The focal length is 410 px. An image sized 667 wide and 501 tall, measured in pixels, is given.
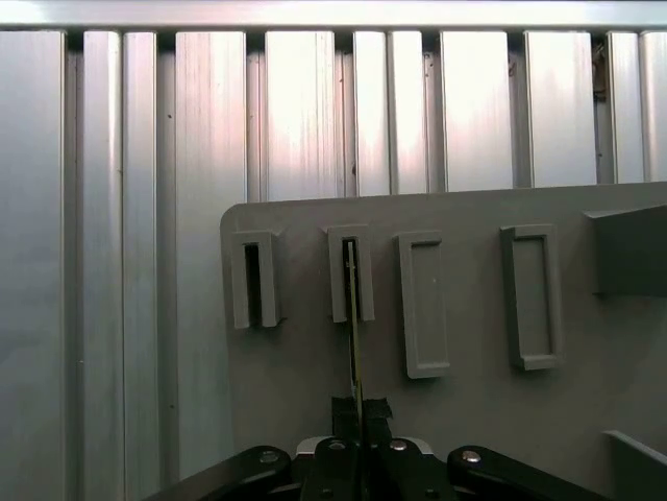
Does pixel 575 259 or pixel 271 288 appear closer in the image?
pixel 271 288

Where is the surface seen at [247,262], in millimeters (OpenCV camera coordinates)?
(-32, 2, 160)

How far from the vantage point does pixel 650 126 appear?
19.0 cm

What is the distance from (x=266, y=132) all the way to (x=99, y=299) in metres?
0.10

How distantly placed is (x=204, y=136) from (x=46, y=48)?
8.0 centimetres

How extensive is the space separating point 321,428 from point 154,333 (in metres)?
0.08

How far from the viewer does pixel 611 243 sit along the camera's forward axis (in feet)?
0.55

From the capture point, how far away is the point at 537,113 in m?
0.19

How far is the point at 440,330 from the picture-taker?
0.17 meters

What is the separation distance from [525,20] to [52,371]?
0.861 ft

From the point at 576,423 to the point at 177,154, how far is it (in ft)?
0.69

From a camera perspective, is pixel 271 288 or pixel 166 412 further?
pixel 166 412

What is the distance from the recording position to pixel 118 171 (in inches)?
7.15

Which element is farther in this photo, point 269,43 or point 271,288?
point 269,43

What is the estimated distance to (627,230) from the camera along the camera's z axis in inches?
6.25

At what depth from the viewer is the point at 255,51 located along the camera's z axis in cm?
18.8

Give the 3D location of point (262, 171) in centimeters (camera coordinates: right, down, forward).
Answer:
(-3.1, -3.8, 18.4)

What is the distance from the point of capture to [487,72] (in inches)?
7.38

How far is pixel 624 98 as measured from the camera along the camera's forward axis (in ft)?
0.62

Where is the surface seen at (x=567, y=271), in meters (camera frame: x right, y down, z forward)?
(0.101, 0.007, 0.176)

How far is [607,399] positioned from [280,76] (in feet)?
0.66
